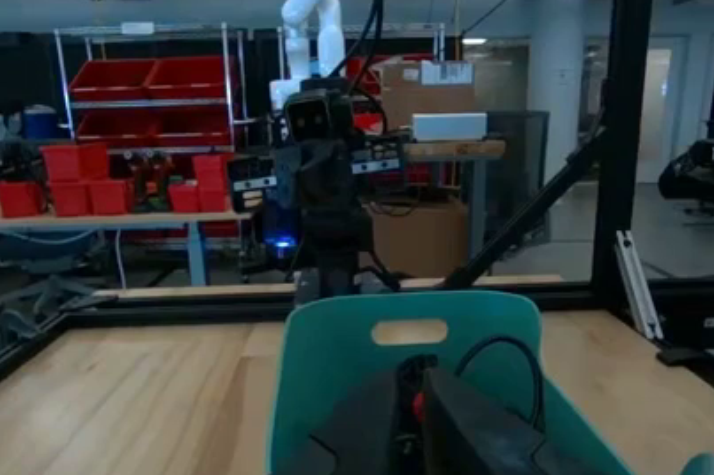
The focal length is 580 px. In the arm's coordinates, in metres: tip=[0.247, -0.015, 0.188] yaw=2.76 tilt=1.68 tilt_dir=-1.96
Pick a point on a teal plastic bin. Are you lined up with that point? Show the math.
Teal plastic bin: at (332, 353)
Where the gripper would land if lowered straight down: below the picture
Error right in the picture ≈ -0.038 m
Error up in the picture ≈ 0.328 m
Picture right, in the arm's axes = (cos(yaw), sin(yaw)) = (cos(2.76), sin(2.76)) = (-0.928, 0.372)
Picture up, in the arm's axes = (-sin(yaw), cos(yaw)) = (-0.372, -0.928)
Move = error right × picture right + error up × picture up = -0.038 × (-0.928, 0.372) + 0.328 × (-0.372, -0.928) = (-0.087, -0.319) m
New position = tip + move = (0.247, -0.015) + (-0.087, -0.319) = (0.160, -0.334) m
Length of the move = √((-0.087)² + (-0.319)²) = 0.331 m
Lined up (within 0.02 m)? 0.331 ≥ 0.02, so no
